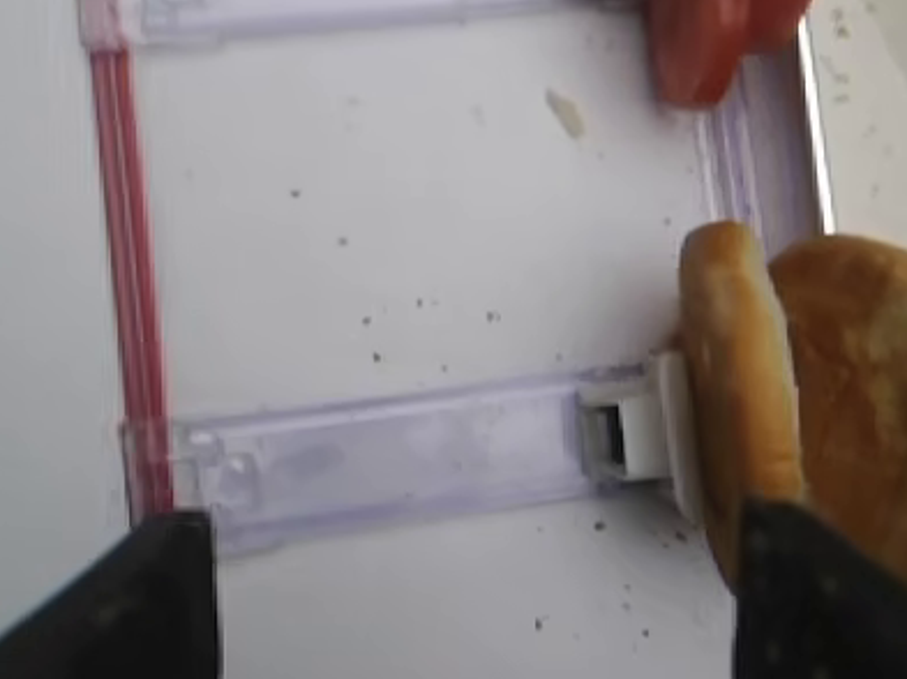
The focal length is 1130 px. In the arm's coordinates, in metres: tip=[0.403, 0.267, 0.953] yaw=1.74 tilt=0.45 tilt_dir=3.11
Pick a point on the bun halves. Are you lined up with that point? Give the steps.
Bun halves: pixel (861, 416)
Going straight down, the gripper lands at: (401, 476)
Error right in the image ≈ 0.099 m
Error up in the image ≈ 0.017 m
Image right, in the arm's axes = (cos(yaw), sin(yaw)) = (cos(1.74), sin(1.74)) = (-0.168, 0.986)
Image up, in the arm's axes = (-sin(yaw), cos(yaw)) = (-0.986, -0.168)
Move = error right · image right + error up · image up = 0.099 · (-0.168, 0.986) + 0.017 · (-0.986, -0.168) = (-0.033, 0.095) m
Goal = tip + move = (0.403, 0.267) + (-0.033, 0.095) = (0.370, 0.362) m
Length of the move = √((-0.033)² + 0.095²) = 0.101 m
Lined up (within 0.02 m)? 0.101 ≥ 0.02, so no
